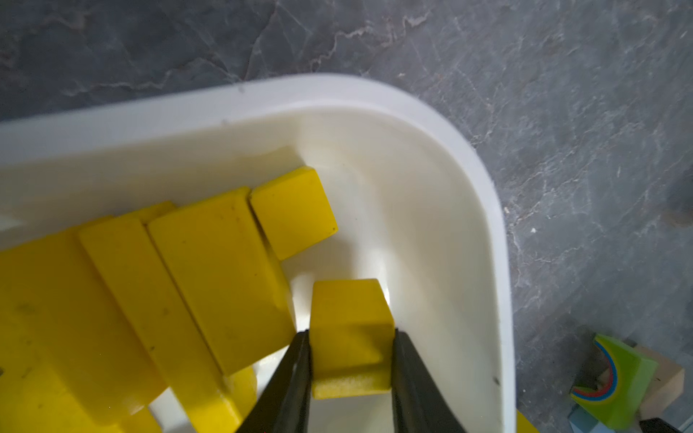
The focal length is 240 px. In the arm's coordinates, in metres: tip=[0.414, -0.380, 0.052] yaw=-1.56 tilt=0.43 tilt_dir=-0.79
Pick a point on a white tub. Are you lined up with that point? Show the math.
White tub: at (502, 285)
Where the gripper would land: (349, 347)
Error right in the image ≈ 0.036 m
Error up in the image ≈ 0.034 m
Image right, in the arm's axes = (cos(yaw), sin(yaw)) = (cos(-1.56), sin(-1.56)) = (0.011, -1.000)
Image up, in the arm's axes = (-sin(yaw), cos(yaw)) = (1.000, 0.011)
Move = error right × image right + error up × image up = 0.036 × (0.011, -1.000) + 0.034 × (1.000, 0.011) = (0.034, -0.036) m
Target = tip + move = (0.414, -0.380) + (0.034, -0.036) = (0.448, -0.416) m
Distance to move = √(0.034² + (-0.036)²) = 0.050 m
Lined up (within 0.02 m)? 0.050 ≥ 0.02, so no
